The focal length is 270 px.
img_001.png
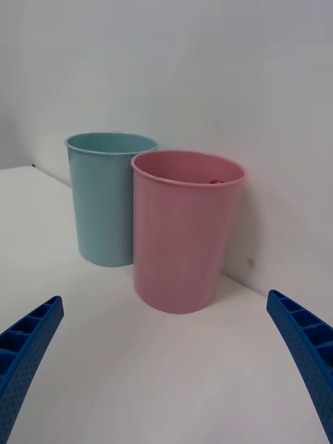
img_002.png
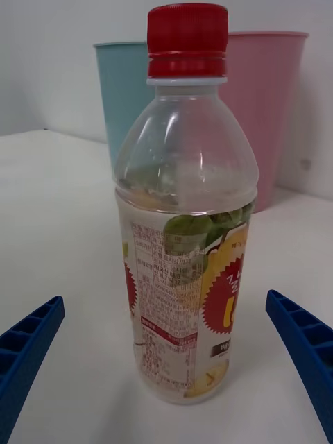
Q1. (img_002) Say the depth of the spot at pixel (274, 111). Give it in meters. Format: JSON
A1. {"estimate_m": 0.33}

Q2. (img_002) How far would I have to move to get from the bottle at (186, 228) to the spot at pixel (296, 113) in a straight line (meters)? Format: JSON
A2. {"estimate_m": 0.41}

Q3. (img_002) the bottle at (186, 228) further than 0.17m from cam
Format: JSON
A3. {"estimate": false}

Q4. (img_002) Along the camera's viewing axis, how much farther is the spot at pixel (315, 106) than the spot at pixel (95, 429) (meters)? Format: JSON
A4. {"estimate_m": 0.24}

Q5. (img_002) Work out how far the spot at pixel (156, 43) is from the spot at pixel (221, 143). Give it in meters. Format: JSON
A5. {"estimate_m": 0.04}

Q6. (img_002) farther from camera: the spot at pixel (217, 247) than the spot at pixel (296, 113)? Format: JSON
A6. {"estimate": false}

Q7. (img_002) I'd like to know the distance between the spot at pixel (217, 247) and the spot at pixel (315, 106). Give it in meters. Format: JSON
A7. {"estimate_m": 0.39}

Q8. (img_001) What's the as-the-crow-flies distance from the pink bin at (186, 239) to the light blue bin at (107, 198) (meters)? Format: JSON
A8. {"estimate_m": 0.16}

